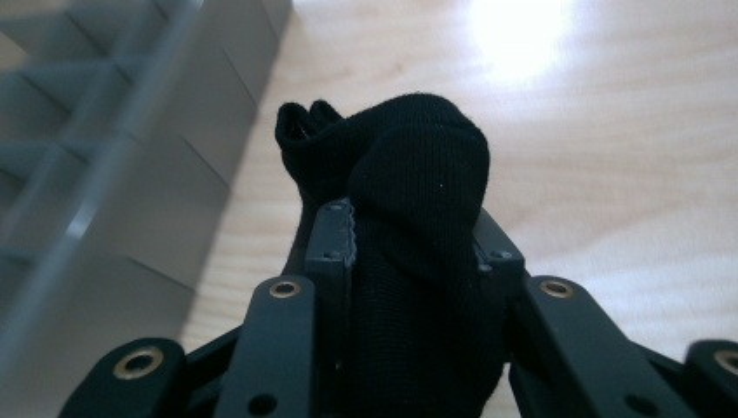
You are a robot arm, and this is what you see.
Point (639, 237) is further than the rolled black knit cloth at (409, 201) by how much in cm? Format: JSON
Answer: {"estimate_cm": 7.3}
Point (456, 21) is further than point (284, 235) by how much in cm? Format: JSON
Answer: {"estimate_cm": 4.7}
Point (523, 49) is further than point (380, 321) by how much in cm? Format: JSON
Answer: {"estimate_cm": 14.3}
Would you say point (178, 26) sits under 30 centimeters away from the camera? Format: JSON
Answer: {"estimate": true}
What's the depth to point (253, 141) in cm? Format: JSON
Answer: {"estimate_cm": 22.8}
